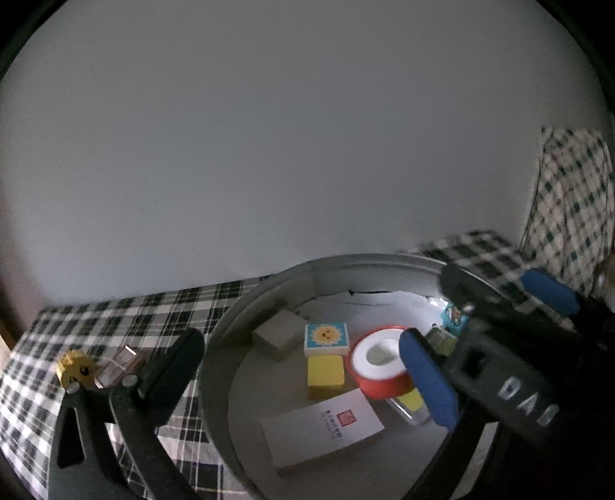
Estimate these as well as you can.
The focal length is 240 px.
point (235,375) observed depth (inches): 7.8
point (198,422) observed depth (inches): 6.4
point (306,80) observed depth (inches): 9.6
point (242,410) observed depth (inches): 6.6
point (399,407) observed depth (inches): 5.5
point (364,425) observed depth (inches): 5.0
